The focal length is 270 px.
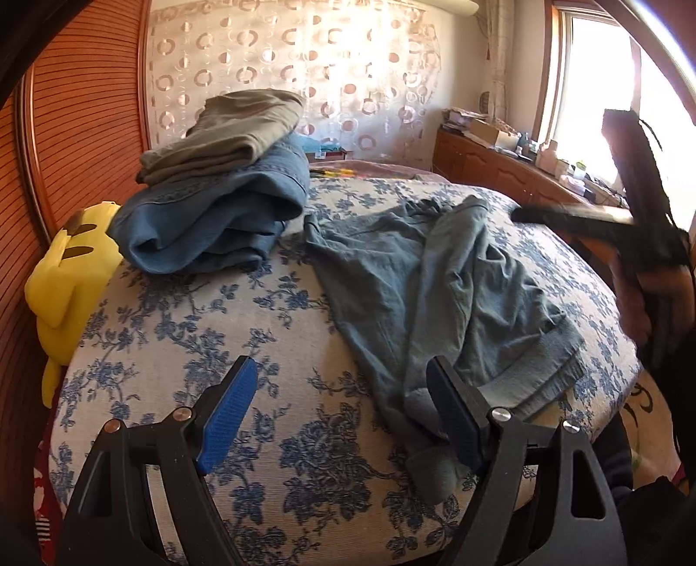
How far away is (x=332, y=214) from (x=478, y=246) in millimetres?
179

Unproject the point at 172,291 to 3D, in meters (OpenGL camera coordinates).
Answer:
(-0.148, 0.002, -0.203)

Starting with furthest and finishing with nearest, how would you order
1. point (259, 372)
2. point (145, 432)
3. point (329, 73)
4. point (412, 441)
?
point (329, 73), point (259, 372), point (412, 441), point (145, 432)

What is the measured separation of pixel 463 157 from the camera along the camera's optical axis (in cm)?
163.7

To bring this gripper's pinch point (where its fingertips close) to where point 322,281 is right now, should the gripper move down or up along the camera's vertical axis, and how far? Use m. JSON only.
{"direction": "up", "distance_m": 0.044}

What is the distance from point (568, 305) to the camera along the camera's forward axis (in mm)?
231

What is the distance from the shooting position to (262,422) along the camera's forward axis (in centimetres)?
13.4

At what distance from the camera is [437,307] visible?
0.182m

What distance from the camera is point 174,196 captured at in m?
0.170

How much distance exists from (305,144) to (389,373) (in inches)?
76.48

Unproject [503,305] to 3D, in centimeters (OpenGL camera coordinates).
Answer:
(13.2, -1.0, -19.1)

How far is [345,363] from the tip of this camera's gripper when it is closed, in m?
0.040

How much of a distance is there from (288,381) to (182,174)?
180 mm

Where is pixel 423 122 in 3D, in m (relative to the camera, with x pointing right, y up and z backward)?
(0.644, 1.352, -1.755)

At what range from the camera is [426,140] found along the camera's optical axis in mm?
1870

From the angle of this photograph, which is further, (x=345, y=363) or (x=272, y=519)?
(x=345, y=363)

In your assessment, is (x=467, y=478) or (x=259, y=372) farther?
(x=259, y=372)

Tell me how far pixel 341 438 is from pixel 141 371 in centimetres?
14.2

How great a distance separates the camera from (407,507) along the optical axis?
10.2cm

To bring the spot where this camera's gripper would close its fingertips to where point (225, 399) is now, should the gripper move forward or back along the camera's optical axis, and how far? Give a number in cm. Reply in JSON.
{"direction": "back", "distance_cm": 5.0}

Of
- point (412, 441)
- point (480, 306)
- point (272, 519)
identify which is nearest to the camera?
point (272, 519)

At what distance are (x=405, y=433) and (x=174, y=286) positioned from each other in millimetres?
216

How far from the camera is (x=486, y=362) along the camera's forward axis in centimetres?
16.1

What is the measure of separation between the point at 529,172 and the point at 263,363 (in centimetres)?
165.1

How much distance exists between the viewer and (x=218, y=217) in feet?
0.576

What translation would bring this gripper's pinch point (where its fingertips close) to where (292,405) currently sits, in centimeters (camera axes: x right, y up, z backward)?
(-2.8, -3.0, -1.4)

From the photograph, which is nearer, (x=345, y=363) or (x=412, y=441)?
(x=412, y=441)
